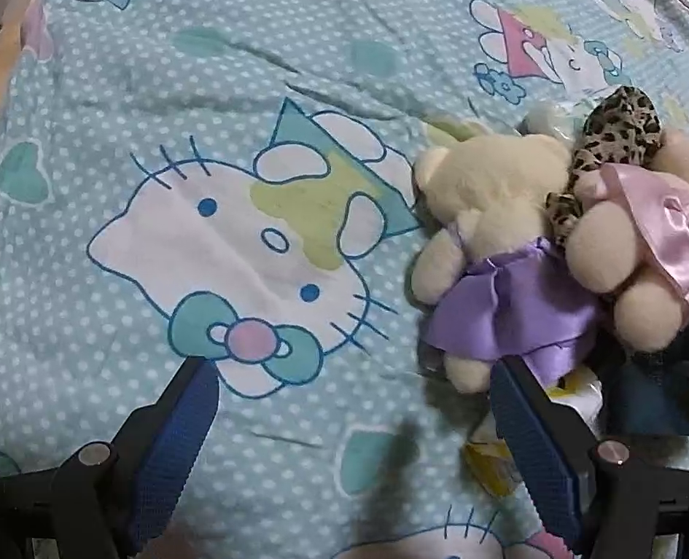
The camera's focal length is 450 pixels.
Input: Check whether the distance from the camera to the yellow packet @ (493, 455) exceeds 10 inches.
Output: No
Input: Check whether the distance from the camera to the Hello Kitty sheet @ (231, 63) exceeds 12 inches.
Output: No
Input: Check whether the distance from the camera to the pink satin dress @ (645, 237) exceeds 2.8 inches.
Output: Yes
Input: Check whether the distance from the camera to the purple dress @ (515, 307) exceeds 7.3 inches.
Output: No
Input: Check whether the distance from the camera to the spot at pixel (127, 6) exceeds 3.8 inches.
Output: Yes
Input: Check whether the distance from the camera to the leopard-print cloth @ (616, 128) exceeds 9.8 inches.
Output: No
